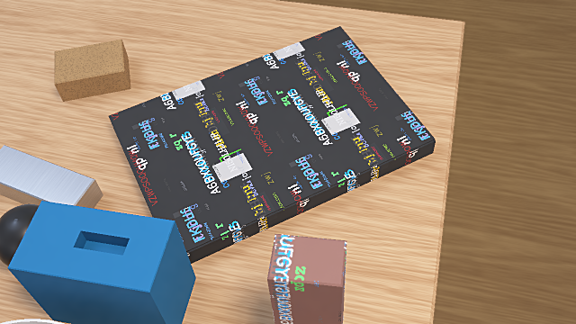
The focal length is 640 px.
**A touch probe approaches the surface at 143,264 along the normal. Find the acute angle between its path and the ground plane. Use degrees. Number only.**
90

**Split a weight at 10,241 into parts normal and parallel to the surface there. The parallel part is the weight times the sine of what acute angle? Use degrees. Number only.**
37

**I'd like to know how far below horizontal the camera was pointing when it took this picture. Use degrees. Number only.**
53

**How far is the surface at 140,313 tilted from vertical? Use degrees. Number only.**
0

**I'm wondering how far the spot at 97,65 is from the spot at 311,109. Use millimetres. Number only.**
161

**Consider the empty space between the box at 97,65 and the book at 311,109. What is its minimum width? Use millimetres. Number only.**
30

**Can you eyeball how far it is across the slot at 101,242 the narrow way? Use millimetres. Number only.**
10

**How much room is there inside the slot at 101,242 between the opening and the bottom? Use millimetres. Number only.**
10

